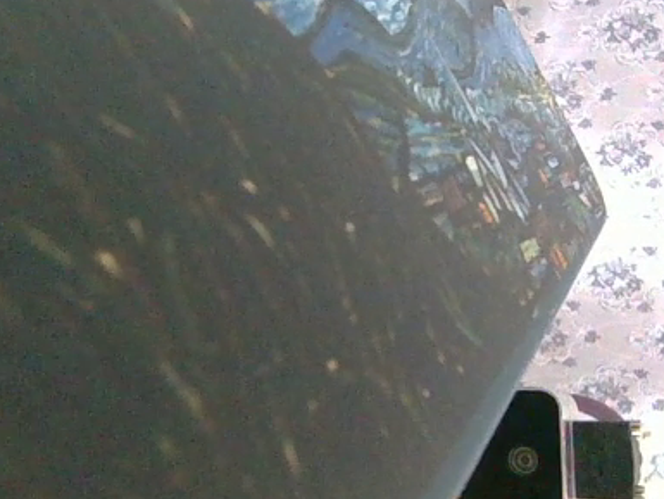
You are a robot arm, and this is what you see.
Distance of the point at (623, 410) from the lens?
A) 0.637 metres B) 0.420 metres
A
How far is the point at (607, 244) from where the picture was taken?
A) 0.169 metres B) 0.647 metres C) 1.267 metres D) 0.330 metres
B
Which is farther away in this picture, the point at (563, 456) or the point at (599, 265)?
A) the point at (599, 265) B) the point at (563, 456)
A
How far away from the viewer does the point at (618, 216) sit?
A) 0.644 metres B) 1.829 metres C) 0.382 metres D) 1.085 metres
A
How far is the point at (585, 92) from where the picture was taken?
A) 0.659 metres B) 0.320 metres C) 0.156 metres D) 1.355 metres
A
Estimate depth: the point at (628, 252).
A) 1.029 metres B) 0.638 metres C) 1.660 metres
B
What's the spatial distance between the point at (618, 216) and the point at (585, 92)?
A) 0.125 metres B) 0.224 metres
A
